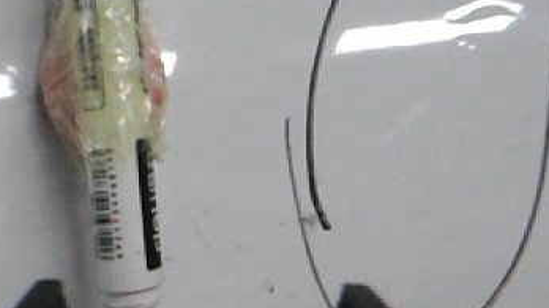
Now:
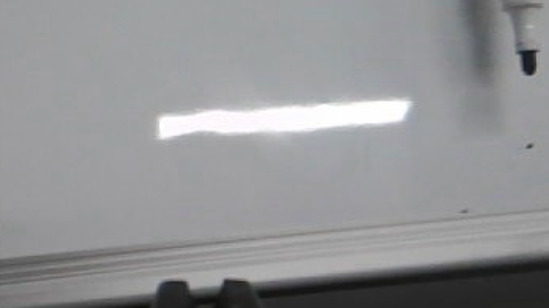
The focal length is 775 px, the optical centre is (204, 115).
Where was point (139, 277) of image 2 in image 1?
out of view
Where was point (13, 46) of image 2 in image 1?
out of view
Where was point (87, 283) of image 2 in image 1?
out of view
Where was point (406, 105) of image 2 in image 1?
out of view
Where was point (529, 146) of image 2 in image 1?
out of view
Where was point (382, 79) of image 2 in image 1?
out of view
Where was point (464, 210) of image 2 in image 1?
out of view
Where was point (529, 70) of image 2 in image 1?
out of view
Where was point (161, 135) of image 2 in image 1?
out of view
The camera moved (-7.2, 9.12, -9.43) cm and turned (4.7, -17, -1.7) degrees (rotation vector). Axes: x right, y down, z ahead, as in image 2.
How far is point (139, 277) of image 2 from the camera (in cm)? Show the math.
Same point in image 1: out of view, so can't triangulate
Estimated depth ≈ 26.3 cm
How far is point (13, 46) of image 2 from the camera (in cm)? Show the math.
Same point in image 1: out of view, so can't triangulate
Estimated depth ≈ 26.8 cm
